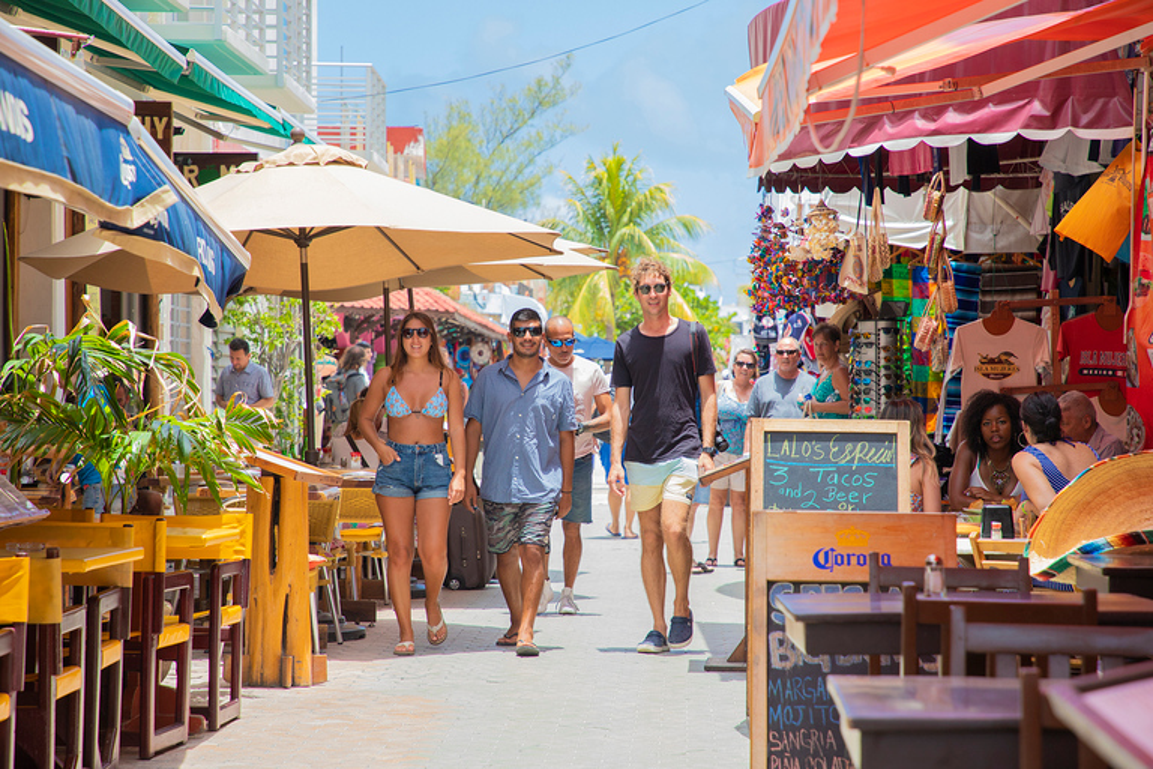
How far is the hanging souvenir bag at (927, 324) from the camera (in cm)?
1574.2
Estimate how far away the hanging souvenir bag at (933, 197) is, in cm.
1421.9
